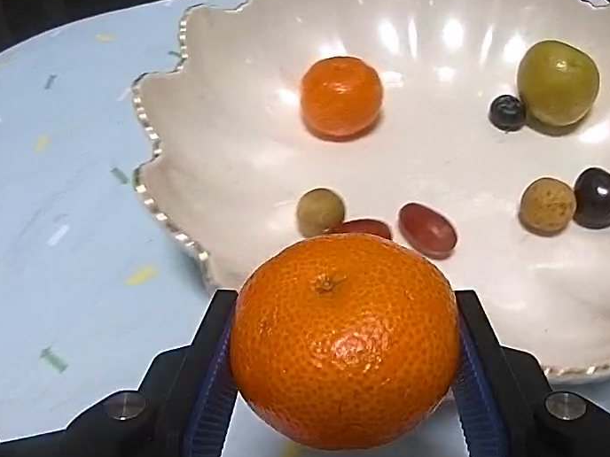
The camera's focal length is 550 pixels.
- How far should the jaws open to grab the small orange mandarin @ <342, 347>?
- approx. 4 centimetres
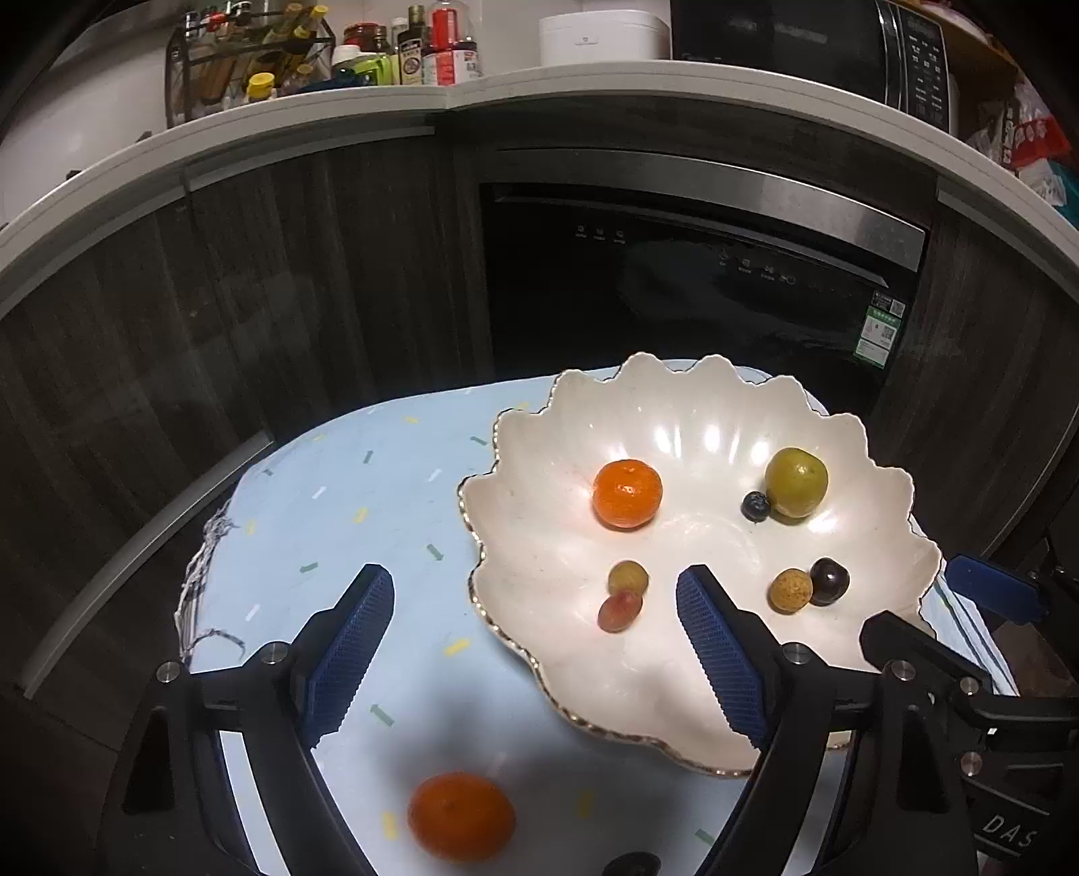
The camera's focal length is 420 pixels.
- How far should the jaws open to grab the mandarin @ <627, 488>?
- approx. 4 centimetres
